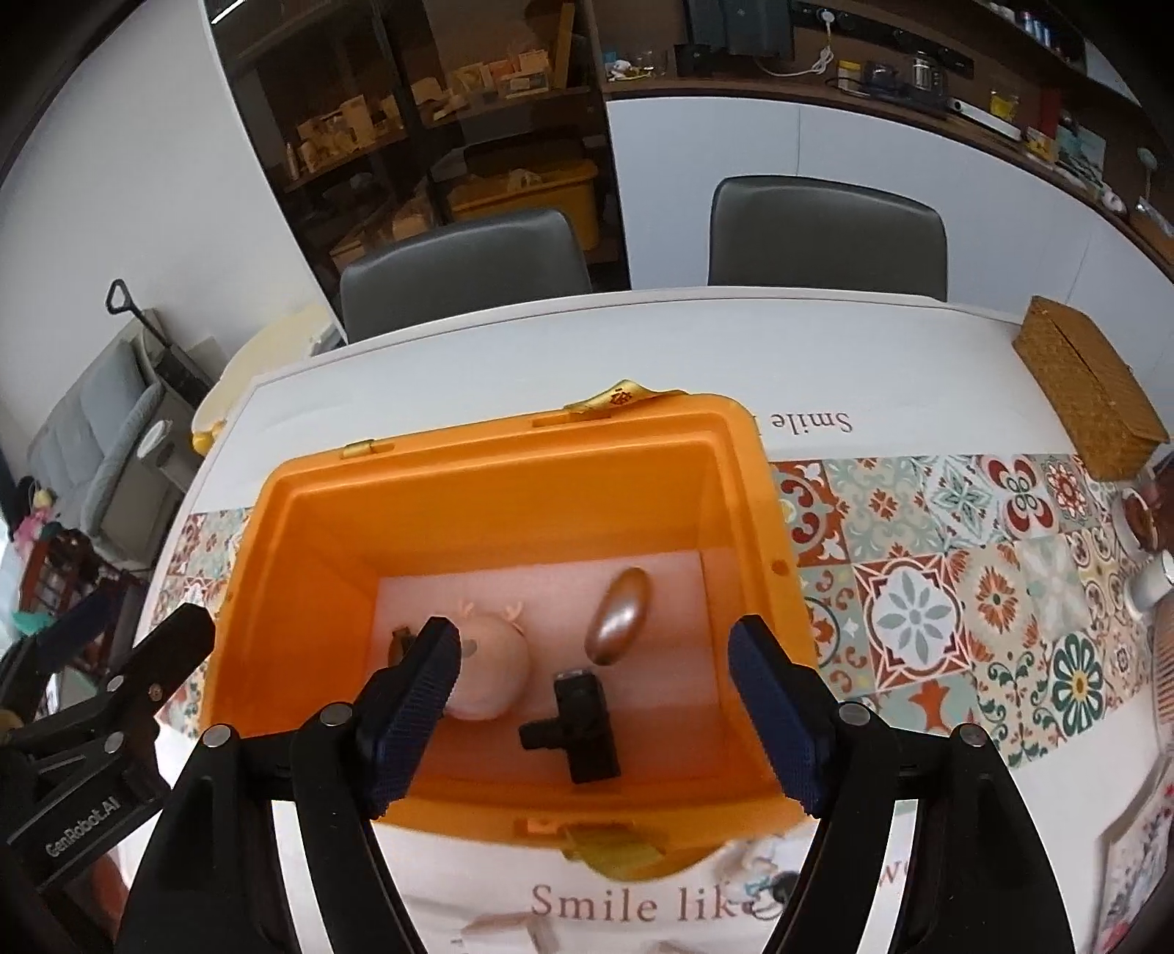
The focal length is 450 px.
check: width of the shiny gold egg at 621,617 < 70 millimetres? Yes.
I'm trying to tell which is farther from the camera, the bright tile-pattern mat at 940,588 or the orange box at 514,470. The bright tile-pattern mat, by depth.
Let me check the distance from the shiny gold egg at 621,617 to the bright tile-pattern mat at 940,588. Just about 258 millimetres.
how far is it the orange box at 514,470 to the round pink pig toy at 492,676 Somewhere around 125 millimetres.
